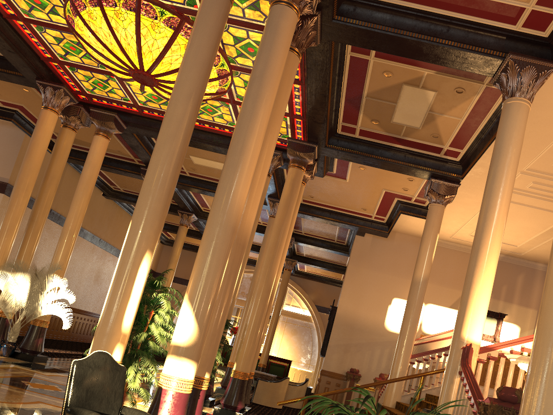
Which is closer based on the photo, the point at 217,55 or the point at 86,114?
the point at 217,55

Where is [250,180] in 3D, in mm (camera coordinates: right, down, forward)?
(-295, -294, 5797)

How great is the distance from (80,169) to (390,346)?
1228cm

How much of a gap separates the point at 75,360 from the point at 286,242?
781 centimetres

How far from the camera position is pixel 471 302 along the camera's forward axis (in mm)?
5839

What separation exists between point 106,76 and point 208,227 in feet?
23.3

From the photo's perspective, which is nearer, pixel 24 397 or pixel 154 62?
pixel 24 397

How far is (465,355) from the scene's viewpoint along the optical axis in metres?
5.52

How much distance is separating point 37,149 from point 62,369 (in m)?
4.78

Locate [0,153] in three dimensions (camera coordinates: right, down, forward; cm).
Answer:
(-801, -146, 1549)

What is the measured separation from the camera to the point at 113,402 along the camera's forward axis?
3804 millimetres

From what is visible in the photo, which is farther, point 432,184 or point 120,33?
point 432,184

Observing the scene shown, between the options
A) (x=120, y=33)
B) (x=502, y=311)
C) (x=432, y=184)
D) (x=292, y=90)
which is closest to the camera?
(x=120, y=33)

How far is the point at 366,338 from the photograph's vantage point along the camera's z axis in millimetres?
15265

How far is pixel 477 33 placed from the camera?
22.6 ft

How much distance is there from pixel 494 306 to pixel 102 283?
16171 millimetres

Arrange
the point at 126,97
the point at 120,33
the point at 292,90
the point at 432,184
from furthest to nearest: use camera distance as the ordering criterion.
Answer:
the point at 126,97 → the point at 432,184 → the point at 292,90 → the point at 120,33

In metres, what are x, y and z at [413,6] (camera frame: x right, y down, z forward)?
(1.77, -2.58, 6.88)

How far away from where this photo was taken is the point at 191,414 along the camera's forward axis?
5.66 metres

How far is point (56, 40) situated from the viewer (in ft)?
34.5

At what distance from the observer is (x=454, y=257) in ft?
51.4

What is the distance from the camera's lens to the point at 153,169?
576 centimetres

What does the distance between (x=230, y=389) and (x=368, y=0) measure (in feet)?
23.1
